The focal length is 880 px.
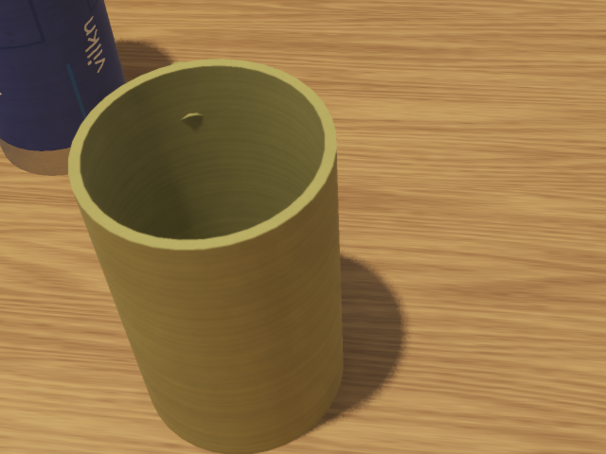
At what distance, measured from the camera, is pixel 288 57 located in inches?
16.45

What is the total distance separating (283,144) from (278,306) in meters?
0.056

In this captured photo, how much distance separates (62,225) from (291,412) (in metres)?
0.137

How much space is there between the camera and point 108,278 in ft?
0.780

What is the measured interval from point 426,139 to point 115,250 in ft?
0.639

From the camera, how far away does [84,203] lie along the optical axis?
216mm

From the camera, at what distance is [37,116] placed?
1.144 feet

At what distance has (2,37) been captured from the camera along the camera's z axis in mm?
319

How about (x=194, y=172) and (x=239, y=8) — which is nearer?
(x=194, y=172)

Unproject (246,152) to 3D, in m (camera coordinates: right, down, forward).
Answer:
(-0.018, -0.023, 0.273)

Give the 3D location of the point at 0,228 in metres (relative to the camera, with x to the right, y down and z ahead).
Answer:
(-0.123, 0.001, 0.357)

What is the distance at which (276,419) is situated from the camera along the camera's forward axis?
0.274 metres

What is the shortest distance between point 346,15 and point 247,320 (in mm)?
247

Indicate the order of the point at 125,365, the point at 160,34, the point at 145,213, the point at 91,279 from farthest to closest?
the point at 160,34
the point at 91,279
the point at 125,365
the point at 145,213

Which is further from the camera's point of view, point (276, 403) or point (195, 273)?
point (276, 403)

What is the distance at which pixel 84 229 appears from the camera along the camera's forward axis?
0.354m

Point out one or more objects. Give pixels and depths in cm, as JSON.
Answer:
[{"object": "mug", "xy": [236, 297], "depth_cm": 22.1}]

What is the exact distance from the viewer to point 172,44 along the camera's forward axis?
0.429 metres
